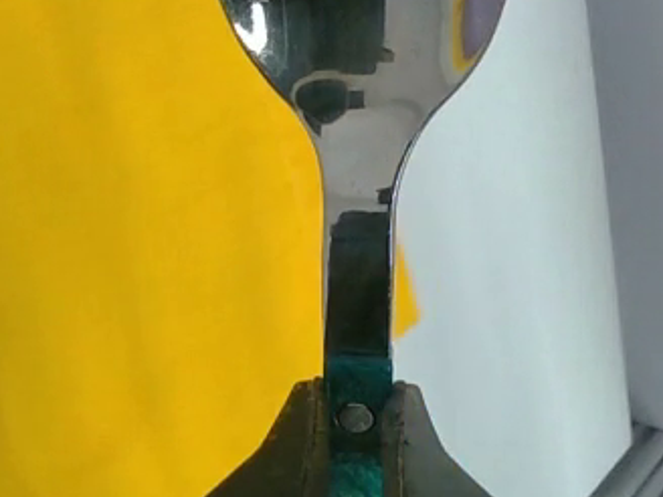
| range the spot at pixel x=201, y=33 to the spot at pixel x=461, y=392 (inches) | 8.5 |
| range the spot at pixel x=350, y=348 to the spot at pixel x=277, y=217 (inches) | 6.4 |
| range the spot at pixel x=217, y=332 to the spot at pixel x=217, y=19 (inches) | 4.0 |
| measured depth of the spot at pixel x=201, y=33 (inches) | 9.9 |
| the spot at pixel x=461, y=392 vs the spot at pixel x=350, y=348 closest | spot at pixel x=350, y=348 |
| less depth (the spot at pixel x=617, y=207 vs the spot at pixel x=217, y=332) | spot at pixel x=217, y=332 |
| the spot at pixel x=217, y=19 distance from lens (inches) | 10.0 |
| the spot at pixel x=277, y=217 distance from lens (inches) | 11.1 |
